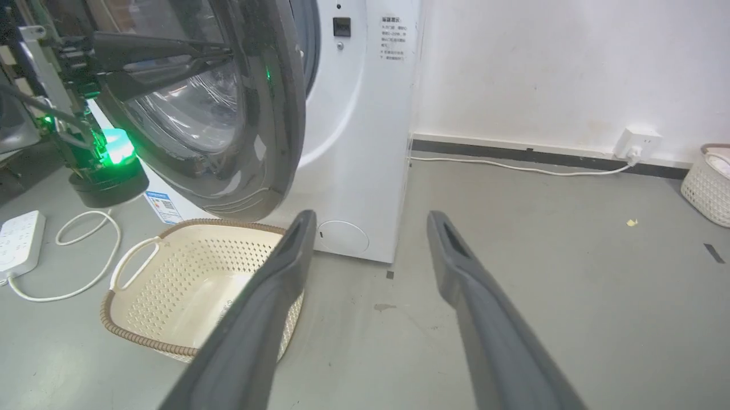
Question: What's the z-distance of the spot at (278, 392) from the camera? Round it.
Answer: 47 centimetres.

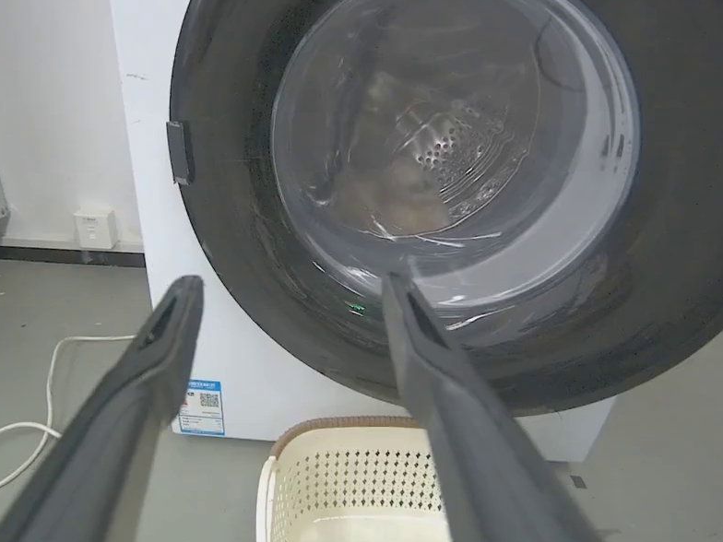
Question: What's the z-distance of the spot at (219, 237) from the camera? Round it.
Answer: 47 centimetres.

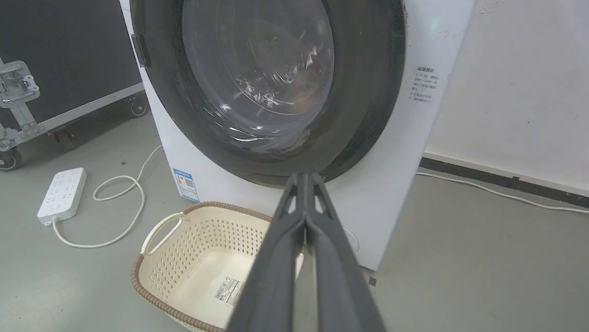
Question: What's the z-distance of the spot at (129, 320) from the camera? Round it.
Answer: 53 centimetres.

